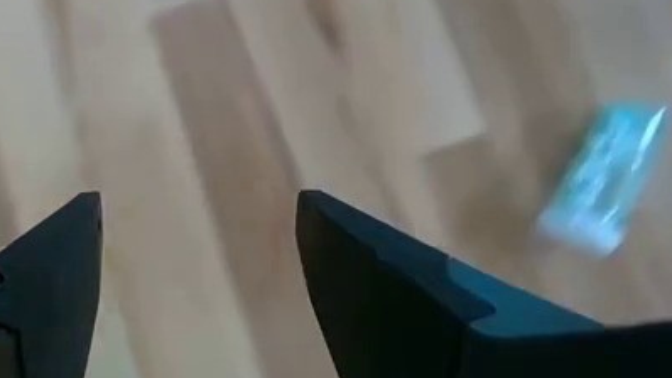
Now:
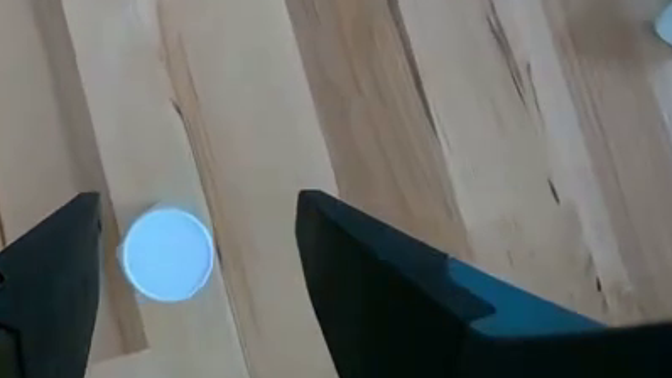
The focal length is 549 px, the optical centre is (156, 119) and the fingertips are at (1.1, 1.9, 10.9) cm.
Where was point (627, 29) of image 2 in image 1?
[515, 222]
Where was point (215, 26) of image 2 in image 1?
[145, 229]
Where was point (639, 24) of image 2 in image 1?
[524, 218]
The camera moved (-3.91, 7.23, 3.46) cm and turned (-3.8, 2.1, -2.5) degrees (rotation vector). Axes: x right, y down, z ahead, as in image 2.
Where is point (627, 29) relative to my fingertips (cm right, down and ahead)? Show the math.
Same point in image 1: (515, 222)
Lens distortion: small
With the camera's turn undone = (515, 222) rotated by (3.8, -2.1, 2.5) degrees = (479, 197)
Disparity in y = 197 - 29 = 168 px
Pixels from centre = 197 - 119 = 78 px
Depth = (focal length * move down - pixels from centre * move ahead) / disparity = (549 * 7.23 - 78 * 3.46) / 168 = (3969.27 - 269.88) / 168 = 3699.39 / 168 = 22.0 cm
Right of the camera ~ 19.1 cm
Down from the camera ~ -3.7 cm
Offset = (right, down, depth) - fingertips = (19.1, -3.7, 22.0) - (1.1, 1.9, 10.9) = (18.0, -5.6, 11.1) cm
Would the fingertips close on that exact spot? no
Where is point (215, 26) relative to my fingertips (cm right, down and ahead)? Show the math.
Same point in image 1: (145, 229)
Lens distortion: small
With the camera's turn undone = (145, 229) rotated by (3.8, -2.1, 2.5) degrees = (121, 191)
Disparity in y = 191 - 26 = 165 px
Pixels from centre = 191 - 119 = 72 px
Depth = (focal length * move down - pixels from centre * move ahead) / disparity = (549 * 7.23 - 72 * 3.46) / 165 = (3969.27 - 249.12) / 165 = 3720.15 / 165 = 22.5 cm
Right of the camera = (x - centre x) * depth / focal length = (215 - 156) * 22.5 / 549 = 2.4 cm
Down from the camera = (y - centre y) * depth / focal length = (26 - 119) * 22.5 / 549 = -3.8 cm
Offset = (right, down, depth) - fingertips = (2.4, -3.8, 22.5) - (1.1, 1.9, 10.9) = (1.3, -5.7, 11.6) cm
Would the fingertips close on that exact spot? no
